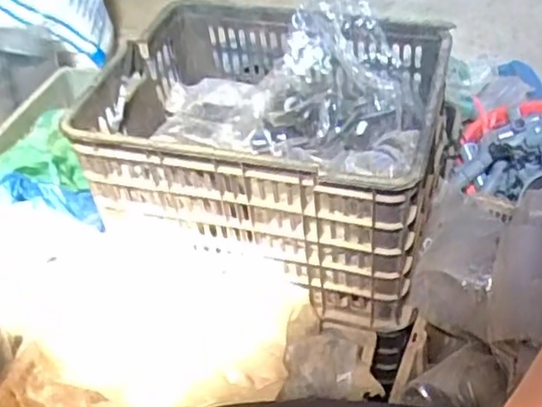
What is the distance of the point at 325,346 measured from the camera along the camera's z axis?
2.749 ft

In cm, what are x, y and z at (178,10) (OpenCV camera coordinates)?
(-14.1, -29.8, 107.5)

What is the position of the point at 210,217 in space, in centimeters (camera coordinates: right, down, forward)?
(-7.7, 1.8, 87.4)

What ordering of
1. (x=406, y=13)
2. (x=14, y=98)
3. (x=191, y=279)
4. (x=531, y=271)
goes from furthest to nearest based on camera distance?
(x=406, y=13), (x=14, y=98), (x=191, y=279), (x=531, y=271)

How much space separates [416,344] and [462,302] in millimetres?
92

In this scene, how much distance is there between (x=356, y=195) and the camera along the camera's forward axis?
752mm

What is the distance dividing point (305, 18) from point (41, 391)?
2.156 feet

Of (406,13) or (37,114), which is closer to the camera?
(37,114)

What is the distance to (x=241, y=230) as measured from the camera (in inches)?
34.28

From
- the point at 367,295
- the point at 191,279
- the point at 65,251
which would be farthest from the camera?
the point at 65,251

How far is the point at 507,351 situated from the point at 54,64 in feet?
4.606

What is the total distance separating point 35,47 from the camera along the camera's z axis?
5.622 feet

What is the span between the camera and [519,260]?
0.778m

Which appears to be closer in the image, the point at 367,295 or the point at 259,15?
the point at 367,295

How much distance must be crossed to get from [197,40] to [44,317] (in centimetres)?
55.1

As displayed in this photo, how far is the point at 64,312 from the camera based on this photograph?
1204mm

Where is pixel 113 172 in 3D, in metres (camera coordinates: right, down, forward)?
(-0.197, -0.038, 0.871)

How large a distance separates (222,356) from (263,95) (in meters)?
0.403

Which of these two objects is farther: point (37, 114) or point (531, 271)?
point (37, 114)

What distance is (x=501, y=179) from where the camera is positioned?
1.154m

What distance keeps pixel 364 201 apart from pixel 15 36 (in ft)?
3.902

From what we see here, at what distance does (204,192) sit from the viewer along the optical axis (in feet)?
2.795

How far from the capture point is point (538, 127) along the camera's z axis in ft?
4.062
